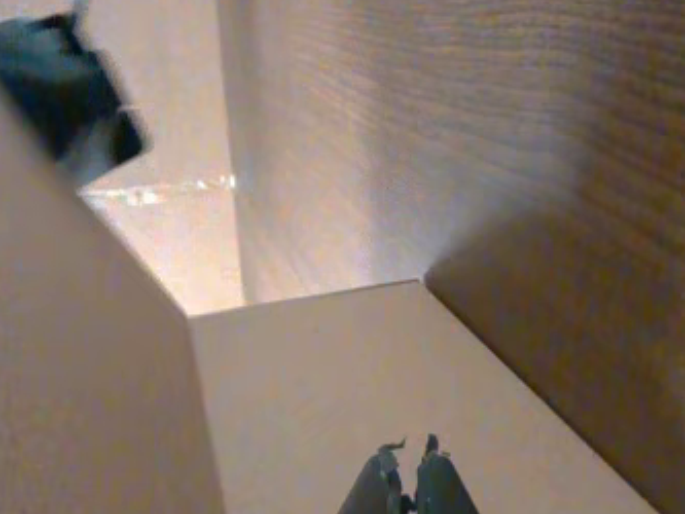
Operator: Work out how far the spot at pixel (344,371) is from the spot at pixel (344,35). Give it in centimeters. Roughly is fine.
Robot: Approximately 21 cm
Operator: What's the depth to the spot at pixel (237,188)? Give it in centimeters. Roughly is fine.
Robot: Approximately 92 cm
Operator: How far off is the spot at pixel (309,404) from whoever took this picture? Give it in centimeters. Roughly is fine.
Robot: Approximately 20 cm
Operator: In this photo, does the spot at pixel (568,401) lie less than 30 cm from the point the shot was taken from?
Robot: Yep
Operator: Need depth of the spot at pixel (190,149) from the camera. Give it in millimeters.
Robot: Approximately 948 mm
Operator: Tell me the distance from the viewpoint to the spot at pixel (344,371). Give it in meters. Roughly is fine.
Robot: Approximately 0.22 m
